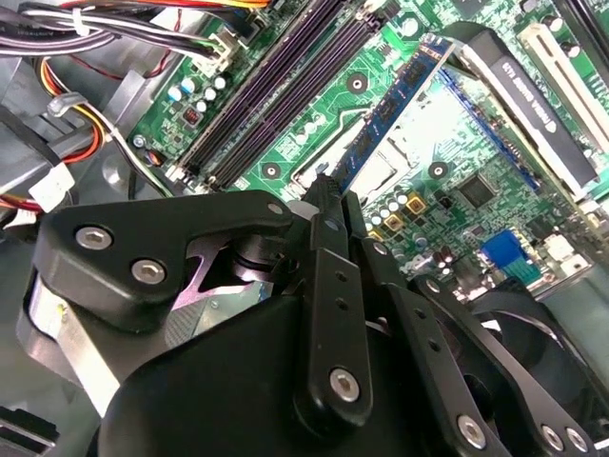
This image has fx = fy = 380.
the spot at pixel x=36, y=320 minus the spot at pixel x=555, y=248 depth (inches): -6.1
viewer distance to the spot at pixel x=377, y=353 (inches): 3.4
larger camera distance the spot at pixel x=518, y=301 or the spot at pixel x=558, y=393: spot at pixel x=518, y=301
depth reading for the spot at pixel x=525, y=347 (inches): 7.5
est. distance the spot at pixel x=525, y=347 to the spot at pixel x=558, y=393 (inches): 1.0
